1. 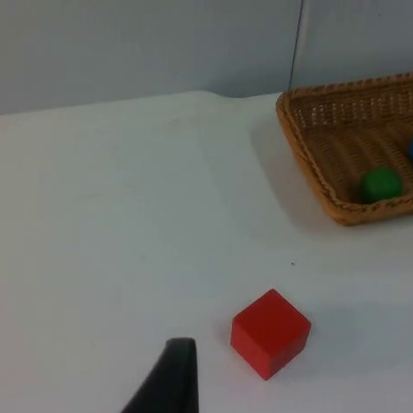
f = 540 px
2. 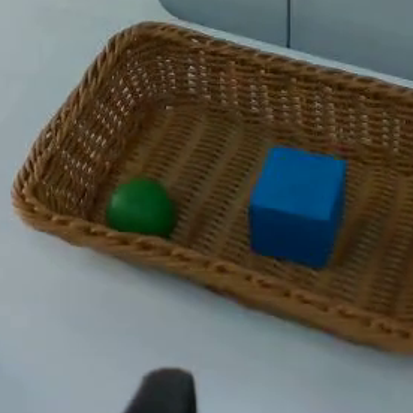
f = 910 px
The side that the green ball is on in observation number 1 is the right.
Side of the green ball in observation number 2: left.
